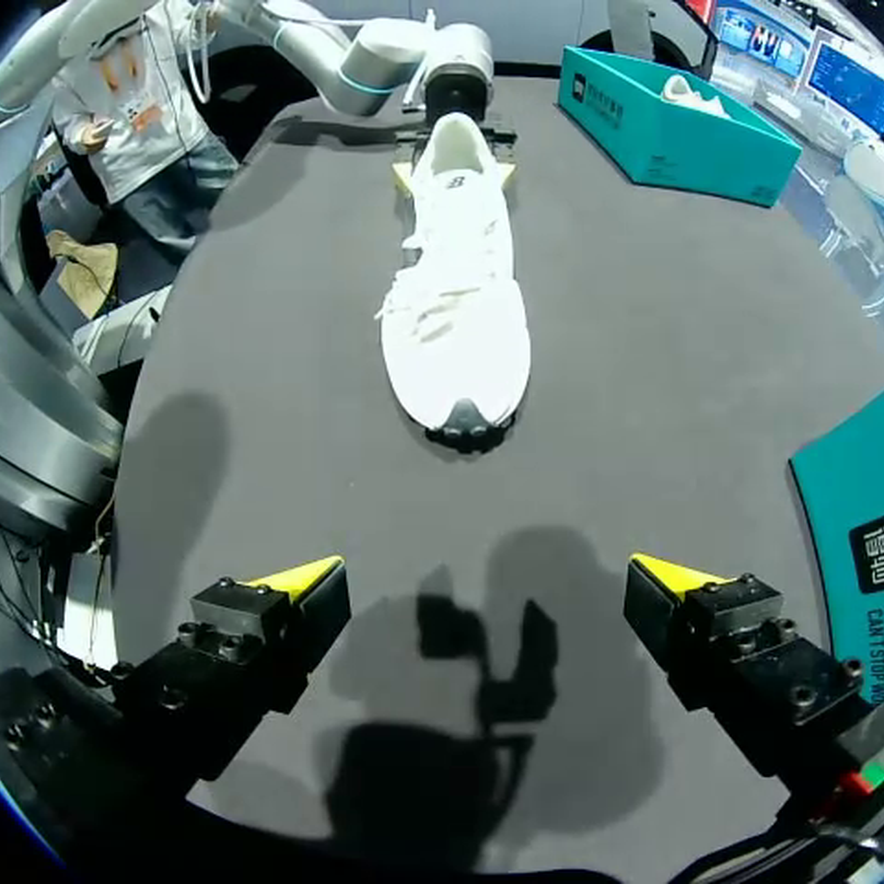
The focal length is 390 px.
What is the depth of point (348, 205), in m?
0.398
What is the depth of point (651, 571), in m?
0.099
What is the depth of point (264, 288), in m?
0.337
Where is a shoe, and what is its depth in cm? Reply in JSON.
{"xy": [455, 348], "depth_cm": 24.9}
